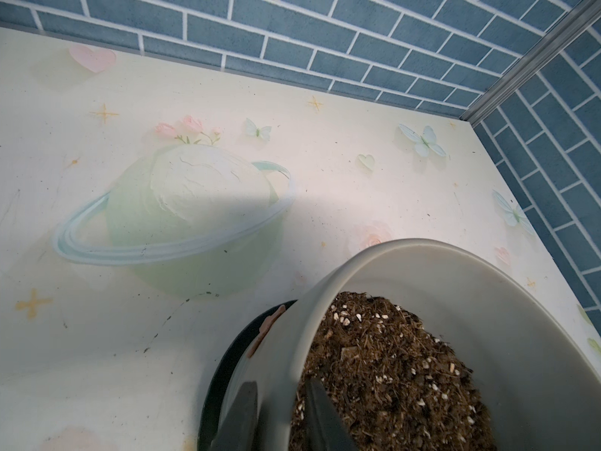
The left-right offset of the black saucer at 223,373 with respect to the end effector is 53mm left.
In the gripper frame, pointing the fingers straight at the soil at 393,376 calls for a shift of 71mm right and 56mm down.
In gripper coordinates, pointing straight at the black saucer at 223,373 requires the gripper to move down.
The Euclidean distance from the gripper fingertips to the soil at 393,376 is 101mm.
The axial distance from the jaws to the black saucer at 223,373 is 93mm.
